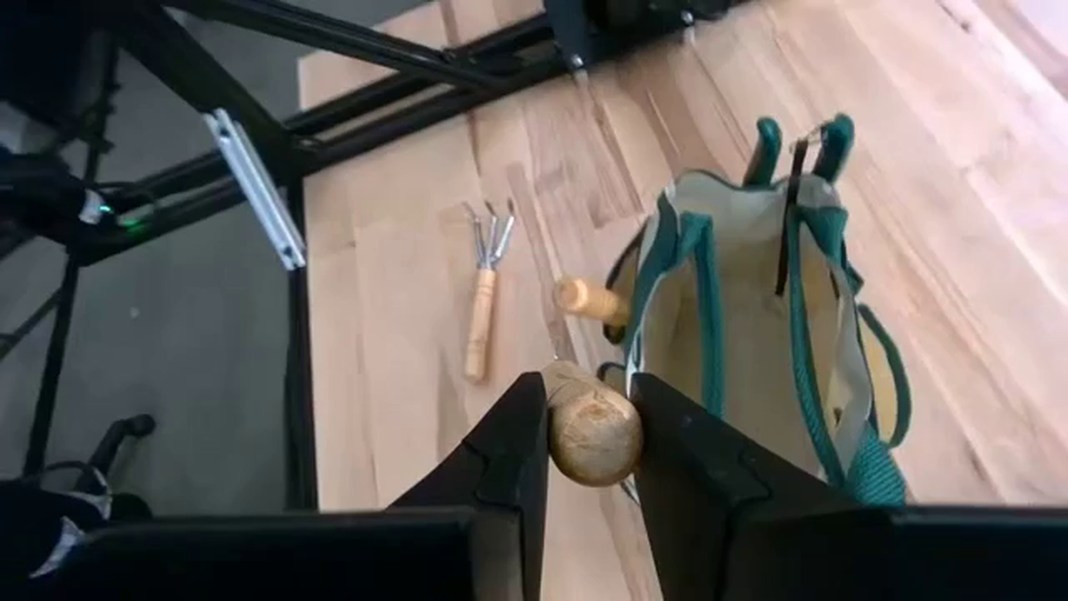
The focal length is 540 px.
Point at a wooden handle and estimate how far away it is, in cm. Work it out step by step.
Location: (488, 276)
Endpoints: (473, 381), (486, 268)
Size in the image = √((486 − 473)² + (381 − 268)²) = 114 px
Physical size ≈ 9.6 cm
Depth = focal length × physical size / size in the image = 540 × 9.6 / 114 = 45.5 cm
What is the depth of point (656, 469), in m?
0.08
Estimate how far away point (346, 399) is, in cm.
45.4
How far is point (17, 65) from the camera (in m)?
2.17
